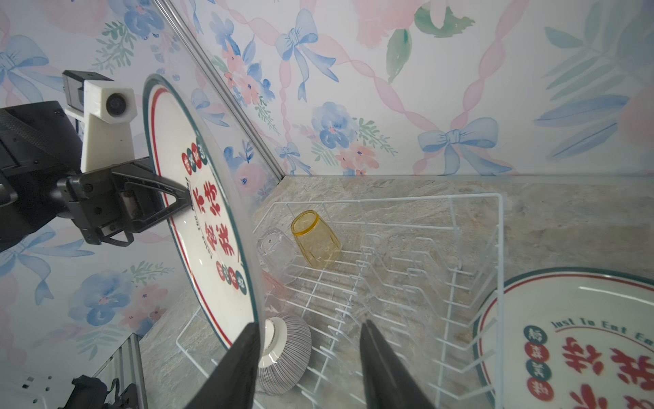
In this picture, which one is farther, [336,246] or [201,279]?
[336,246]

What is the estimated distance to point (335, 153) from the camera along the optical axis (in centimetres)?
71.7

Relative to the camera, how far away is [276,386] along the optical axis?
0.349 metres

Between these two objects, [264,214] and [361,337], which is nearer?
[361,337]

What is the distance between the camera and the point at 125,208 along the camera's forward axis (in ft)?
0.758

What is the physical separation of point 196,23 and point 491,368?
98.4 centimetres

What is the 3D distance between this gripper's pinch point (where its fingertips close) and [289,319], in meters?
0.300

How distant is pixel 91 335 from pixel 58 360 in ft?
0.255

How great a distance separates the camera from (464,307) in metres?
0.319

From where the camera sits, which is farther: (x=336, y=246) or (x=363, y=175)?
(x=363, y=175)

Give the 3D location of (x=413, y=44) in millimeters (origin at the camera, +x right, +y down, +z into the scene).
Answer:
(183, -264, 401)

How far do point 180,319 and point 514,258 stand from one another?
76.1 centimetres

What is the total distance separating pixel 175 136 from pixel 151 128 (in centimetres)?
5.3

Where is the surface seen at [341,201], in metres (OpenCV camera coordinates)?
(0.086, -0.008, 0.618)

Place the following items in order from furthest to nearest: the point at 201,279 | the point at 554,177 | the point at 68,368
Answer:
the point at 68,368 → the point at 554,177 → the point at 201,279

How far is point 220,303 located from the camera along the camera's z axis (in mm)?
199

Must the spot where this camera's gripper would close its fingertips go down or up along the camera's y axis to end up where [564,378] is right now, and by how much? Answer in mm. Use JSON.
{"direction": "down", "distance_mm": 103}

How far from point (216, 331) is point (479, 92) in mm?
507

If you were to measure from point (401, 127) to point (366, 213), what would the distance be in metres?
0.202

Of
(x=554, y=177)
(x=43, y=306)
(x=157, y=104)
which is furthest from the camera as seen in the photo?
(x=43, y=306)

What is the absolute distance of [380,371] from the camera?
6.9cm

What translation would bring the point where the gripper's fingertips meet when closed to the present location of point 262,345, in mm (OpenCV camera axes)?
(-24, 19, 26)

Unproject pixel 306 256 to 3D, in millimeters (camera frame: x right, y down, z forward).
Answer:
(-7, 101, 473)

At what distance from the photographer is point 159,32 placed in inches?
27.79

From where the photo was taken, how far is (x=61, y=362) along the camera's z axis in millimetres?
620

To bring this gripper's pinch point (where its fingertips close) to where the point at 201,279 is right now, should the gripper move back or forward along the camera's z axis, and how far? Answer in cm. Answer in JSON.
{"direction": "forward", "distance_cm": 13.4}

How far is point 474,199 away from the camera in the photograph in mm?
428
